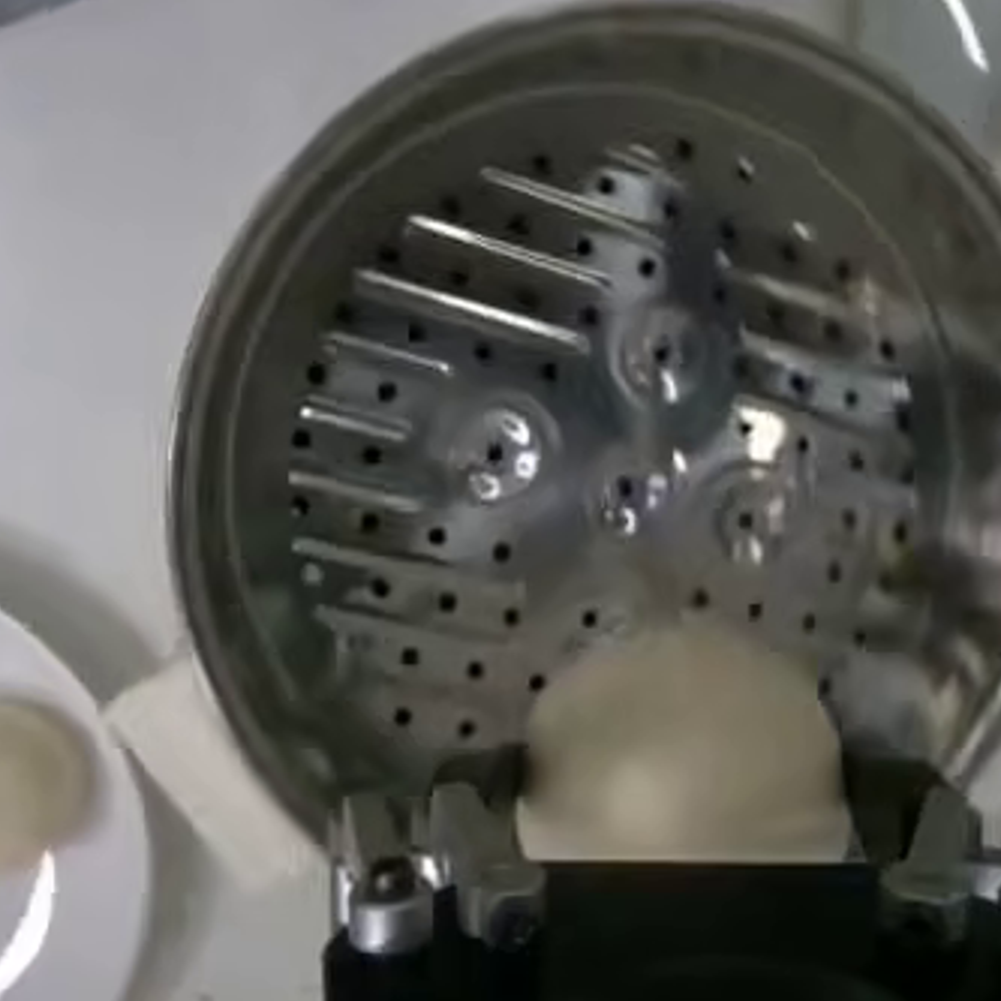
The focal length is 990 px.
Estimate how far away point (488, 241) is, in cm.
34.8
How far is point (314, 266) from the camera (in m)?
0.321
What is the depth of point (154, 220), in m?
0.450
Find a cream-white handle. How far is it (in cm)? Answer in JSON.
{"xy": [166, 722], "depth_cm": 29.8}
